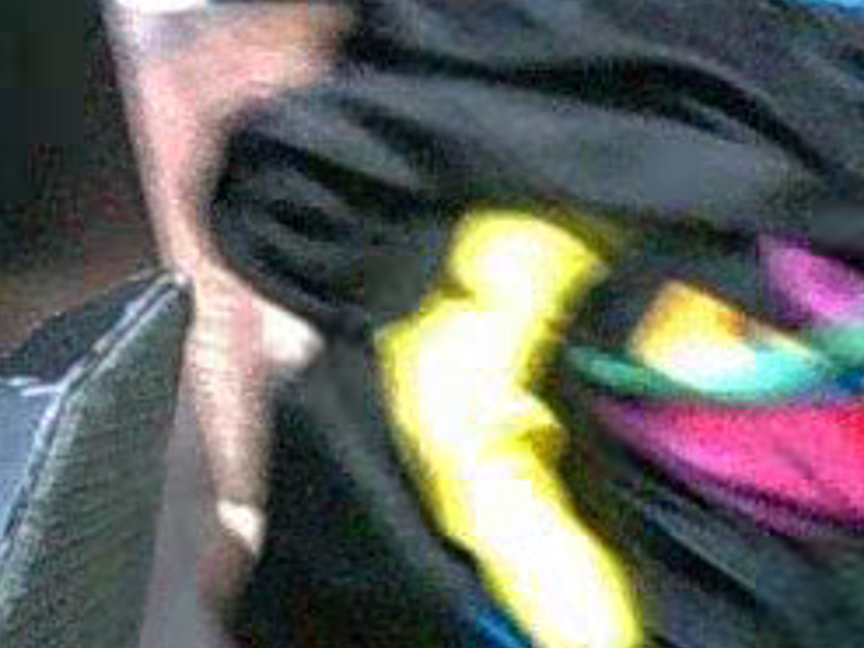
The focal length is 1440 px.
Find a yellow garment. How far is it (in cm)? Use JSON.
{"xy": [463, 362], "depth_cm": 36.9}
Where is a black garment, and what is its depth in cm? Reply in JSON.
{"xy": [648, 99], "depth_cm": 41.1}
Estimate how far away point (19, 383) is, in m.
0.091
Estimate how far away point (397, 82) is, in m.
0.412
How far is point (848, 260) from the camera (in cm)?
36.8
